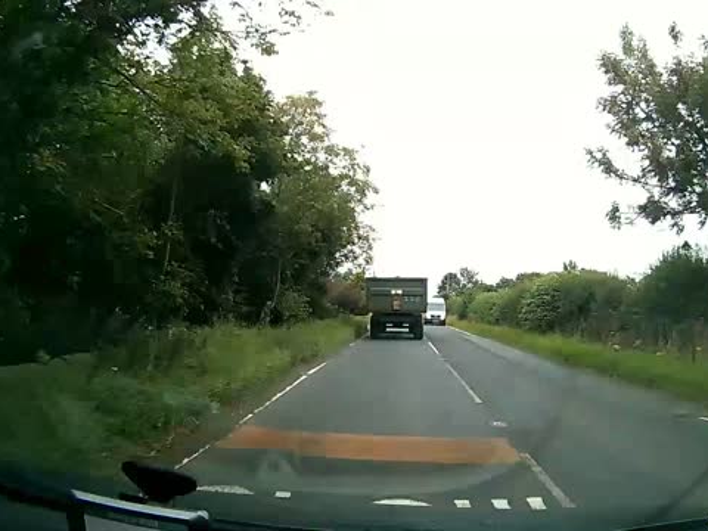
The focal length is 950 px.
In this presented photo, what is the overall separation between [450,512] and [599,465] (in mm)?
5501

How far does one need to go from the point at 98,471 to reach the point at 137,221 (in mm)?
16153

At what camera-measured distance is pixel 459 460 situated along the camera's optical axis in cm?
991

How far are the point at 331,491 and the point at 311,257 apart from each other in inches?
1475

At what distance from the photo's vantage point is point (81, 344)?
19503 millimetres

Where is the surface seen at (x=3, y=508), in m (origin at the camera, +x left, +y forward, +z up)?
(1.45, 4.01, -1.01)

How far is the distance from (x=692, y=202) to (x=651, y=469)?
26.7 m

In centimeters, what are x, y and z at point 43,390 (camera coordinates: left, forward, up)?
(342, 1063, -138)

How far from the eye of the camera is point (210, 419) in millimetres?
13464

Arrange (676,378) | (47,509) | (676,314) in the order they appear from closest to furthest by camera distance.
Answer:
(47,509), (676,378), (676,314)

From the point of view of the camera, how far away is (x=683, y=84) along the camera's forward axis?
34.1 metres

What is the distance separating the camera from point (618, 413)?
14.9m

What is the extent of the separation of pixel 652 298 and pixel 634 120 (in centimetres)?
686

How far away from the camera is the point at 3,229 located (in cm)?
1561

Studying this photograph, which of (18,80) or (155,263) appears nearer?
(18,80)

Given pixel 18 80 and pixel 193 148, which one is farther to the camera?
pixel 193 148

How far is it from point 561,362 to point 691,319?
614 cm

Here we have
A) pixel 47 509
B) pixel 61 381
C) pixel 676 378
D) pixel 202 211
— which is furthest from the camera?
pixel 202 211

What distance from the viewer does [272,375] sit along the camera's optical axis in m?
21.0

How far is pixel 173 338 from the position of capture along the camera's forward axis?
18.8 meters

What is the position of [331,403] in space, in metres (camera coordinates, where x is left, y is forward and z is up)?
(0.38, 16.03, -2.33)

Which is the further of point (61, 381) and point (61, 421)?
point (61, 381)

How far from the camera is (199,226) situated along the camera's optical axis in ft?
94.6
